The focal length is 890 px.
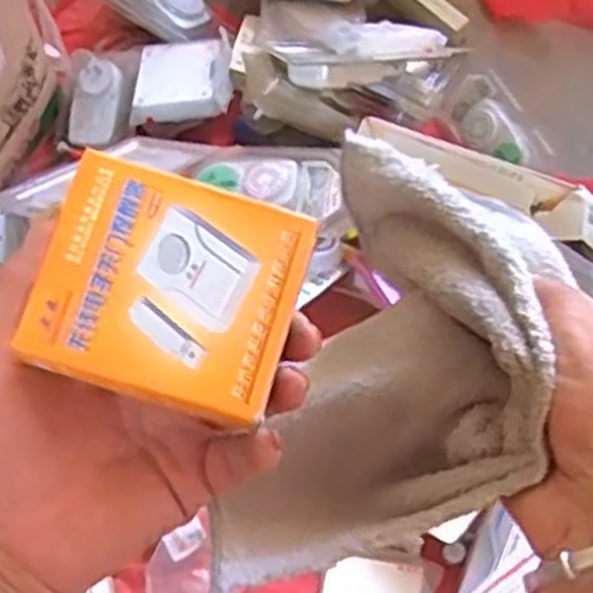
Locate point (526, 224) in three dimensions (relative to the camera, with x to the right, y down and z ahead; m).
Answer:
(0.096, -0.030, 0.370)

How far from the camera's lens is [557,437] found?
0.313 m

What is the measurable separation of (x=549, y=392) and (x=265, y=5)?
0.898 metres

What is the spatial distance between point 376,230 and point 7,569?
0.685 feet

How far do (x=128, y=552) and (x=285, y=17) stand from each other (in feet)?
2.960

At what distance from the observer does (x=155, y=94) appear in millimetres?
980

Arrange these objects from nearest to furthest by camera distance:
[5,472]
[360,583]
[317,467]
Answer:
[5,472] < [317,467] < [360,583]

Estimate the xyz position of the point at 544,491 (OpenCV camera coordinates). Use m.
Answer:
(0.091, 0.071, 0.320)

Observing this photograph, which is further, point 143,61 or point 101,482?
point 143,61

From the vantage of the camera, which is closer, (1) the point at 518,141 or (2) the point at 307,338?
(2) the point at 307,338

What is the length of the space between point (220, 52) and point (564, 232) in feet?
1.457

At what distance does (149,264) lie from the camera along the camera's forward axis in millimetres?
284

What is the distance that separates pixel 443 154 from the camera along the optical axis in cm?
82.8

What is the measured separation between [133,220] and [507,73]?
908 millimetres

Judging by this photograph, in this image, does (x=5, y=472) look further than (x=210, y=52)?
No

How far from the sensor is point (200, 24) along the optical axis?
1101mm

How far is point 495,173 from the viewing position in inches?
31.61

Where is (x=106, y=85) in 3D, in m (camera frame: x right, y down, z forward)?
(-0.214, -0.237, 1.015)

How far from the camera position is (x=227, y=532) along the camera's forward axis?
1.287ft

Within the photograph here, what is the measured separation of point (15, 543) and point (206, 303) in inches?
4.05

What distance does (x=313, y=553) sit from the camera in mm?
361

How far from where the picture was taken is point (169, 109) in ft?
3.239

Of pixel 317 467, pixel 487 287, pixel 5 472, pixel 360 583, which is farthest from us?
pixel 360 583
